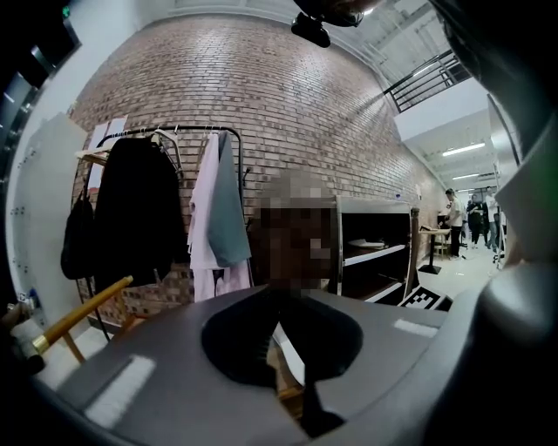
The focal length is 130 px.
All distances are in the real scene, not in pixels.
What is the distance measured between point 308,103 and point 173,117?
1295 mm

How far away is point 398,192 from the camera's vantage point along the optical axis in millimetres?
1649

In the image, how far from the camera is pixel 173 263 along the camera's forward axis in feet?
2.38

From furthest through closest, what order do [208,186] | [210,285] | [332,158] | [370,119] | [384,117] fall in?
[384,117]
[370,119]
[332,158]
[210,285]
[208,186]

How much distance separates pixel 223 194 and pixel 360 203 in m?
0.60

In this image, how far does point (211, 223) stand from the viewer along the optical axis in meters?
0.38

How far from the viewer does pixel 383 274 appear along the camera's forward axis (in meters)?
0.97

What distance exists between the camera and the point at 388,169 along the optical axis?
5.156 feet

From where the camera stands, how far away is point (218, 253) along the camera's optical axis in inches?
15.12

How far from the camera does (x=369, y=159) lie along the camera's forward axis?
4.564 feet

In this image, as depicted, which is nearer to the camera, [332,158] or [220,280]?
[220,280]

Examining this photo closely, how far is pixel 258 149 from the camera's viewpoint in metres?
0.92

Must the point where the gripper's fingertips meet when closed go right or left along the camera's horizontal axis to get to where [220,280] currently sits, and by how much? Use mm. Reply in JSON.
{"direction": "left", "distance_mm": 258}

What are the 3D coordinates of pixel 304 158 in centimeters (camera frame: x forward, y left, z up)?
(105.2, -21.7, 52.7)

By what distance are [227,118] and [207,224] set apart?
38.02 inches

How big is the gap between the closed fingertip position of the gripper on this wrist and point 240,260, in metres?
0.35

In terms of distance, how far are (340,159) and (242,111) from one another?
1.02m

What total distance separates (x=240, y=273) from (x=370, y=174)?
1.74m

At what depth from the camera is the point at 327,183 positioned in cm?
111.8

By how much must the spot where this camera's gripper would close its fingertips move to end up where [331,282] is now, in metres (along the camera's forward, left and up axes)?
(0.433, -0.231, -0.230)

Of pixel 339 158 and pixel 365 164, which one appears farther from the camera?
pixel 365 164

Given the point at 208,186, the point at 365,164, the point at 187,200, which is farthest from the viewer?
the point at 365,164

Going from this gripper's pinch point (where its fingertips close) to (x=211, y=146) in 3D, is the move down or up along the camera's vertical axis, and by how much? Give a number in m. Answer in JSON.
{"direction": "up", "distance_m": 0.331}

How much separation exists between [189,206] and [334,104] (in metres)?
1.94

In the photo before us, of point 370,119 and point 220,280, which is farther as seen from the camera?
point 370,119

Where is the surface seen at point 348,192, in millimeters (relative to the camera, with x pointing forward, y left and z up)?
(1205, -685, 275)

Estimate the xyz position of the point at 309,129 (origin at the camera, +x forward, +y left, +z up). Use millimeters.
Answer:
(1089, -284, 870)
